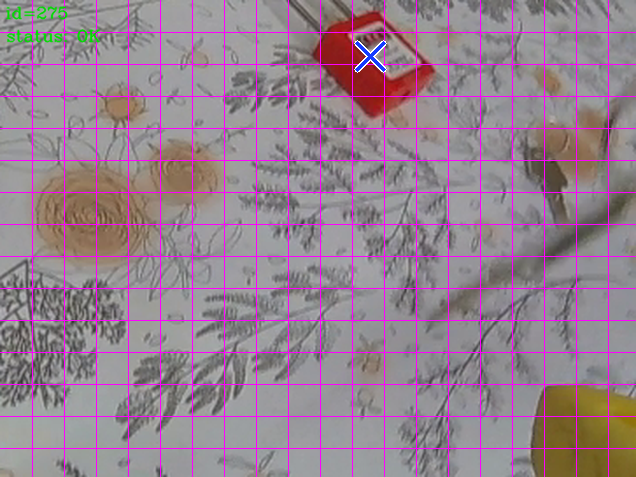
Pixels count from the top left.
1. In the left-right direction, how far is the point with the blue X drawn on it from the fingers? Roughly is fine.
6 cm to the right.
